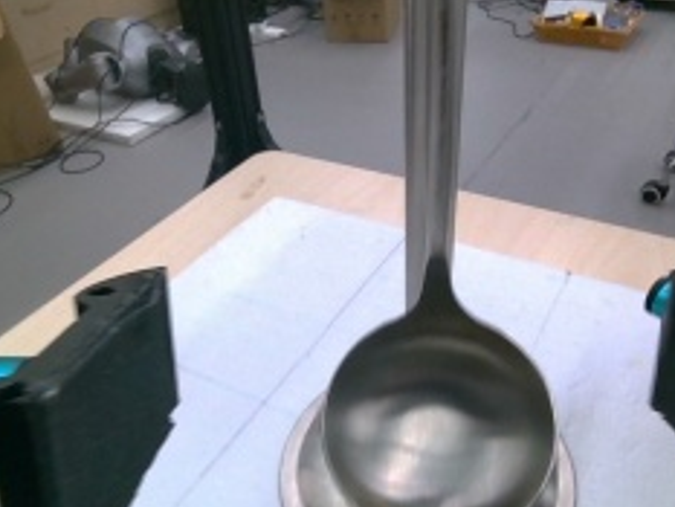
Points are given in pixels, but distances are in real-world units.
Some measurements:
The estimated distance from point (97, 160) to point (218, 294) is 1.80 m.
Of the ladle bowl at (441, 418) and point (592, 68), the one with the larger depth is point (592, 68).
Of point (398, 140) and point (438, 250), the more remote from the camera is point (398, 140).
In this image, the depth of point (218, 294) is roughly 0.45 m.
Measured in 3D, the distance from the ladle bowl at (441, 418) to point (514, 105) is 2.15 m.
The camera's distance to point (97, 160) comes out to 2.08 m.
